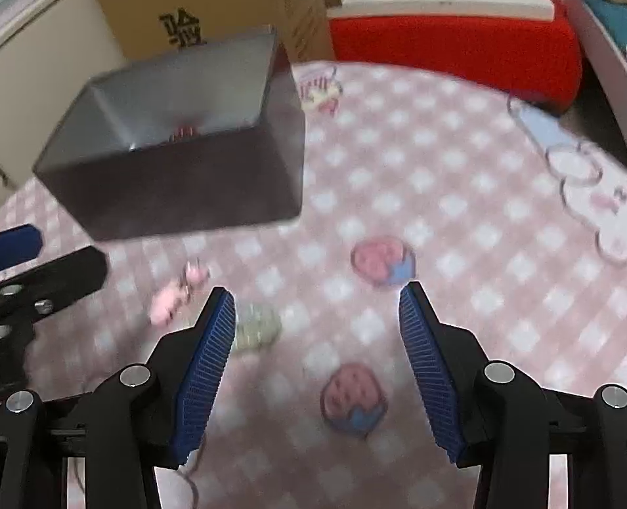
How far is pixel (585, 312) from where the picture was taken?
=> Approx. 15.4 cm.
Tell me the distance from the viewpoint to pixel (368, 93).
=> Approx. 26.4 cm.
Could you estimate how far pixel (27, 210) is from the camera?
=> Approx. 28.1 cm.
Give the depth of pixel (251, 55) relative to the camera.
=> Approx. 22.7 cm.
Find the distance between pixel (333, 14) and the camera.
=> Approx. 106.1 cm.
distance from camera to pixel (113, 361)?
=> Approx. 19.2 cm.
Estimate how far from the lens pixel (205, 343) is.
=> Approx. 9.6 cm.
